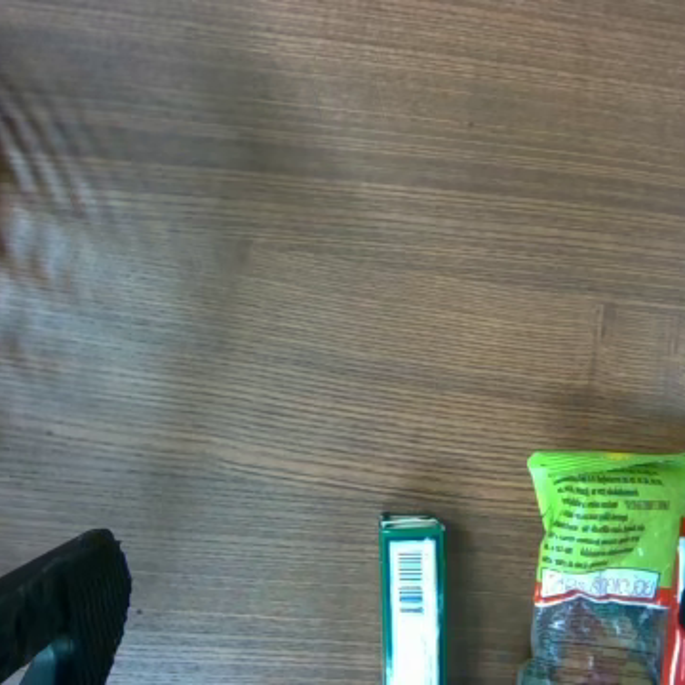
In the approach direction, what's the distance between the fingertips and the green snack bag at x=615, y=497? Tell me briefly.
118mm ahead.
How far left or right of the fingertips is the green snack bag at x=615, y=497? Tell me briefly.
70mm to the right, roughly.
